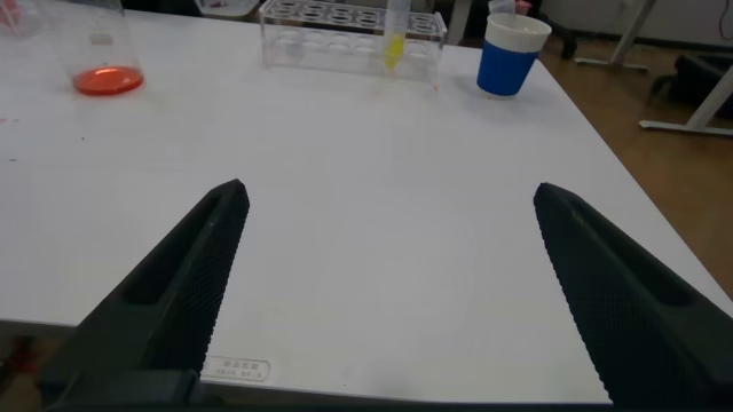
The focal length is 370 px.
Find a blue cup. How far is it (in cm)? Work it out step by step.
Location: (518, 33)
Edges: (484, 51), (533, 59)
Apparent span = sqrt((533 - 484)^2 + (59 - 51)^2) = 50 px
Real span: about 6.2 cm
Distance from the camera = focal length * real span / apparent span = 370 * 6.2 / 50 = 45.9 cm
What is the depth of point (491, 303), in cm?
26.4
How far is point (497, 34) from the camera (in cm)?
45.2
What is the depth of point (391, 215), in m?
0.319
